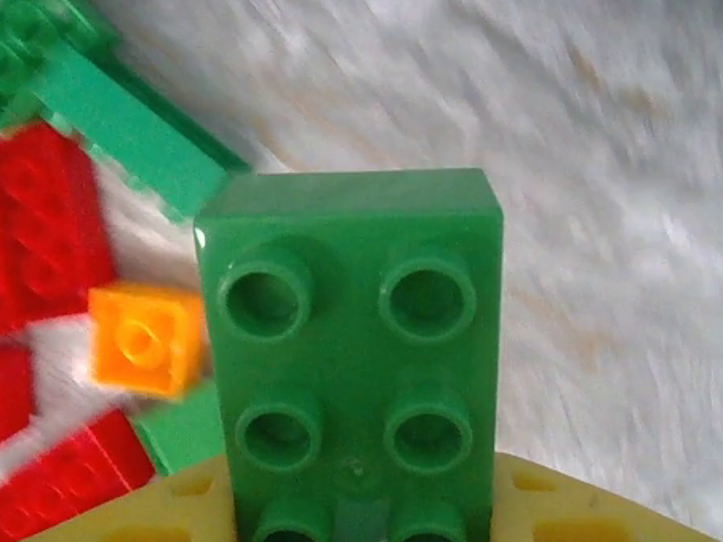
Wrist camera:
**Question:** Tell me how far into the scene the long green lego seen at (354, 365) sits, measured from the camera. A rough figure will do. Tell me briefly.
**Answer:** It's 70 millimeters away.

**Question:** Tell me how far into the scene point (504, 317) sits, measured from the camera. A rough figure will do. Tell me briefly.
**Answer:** It's 211 millimeters away.

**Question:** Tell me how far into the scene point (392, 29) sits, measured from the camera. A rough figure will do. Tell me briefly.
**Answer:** It's 201 millimeters away.

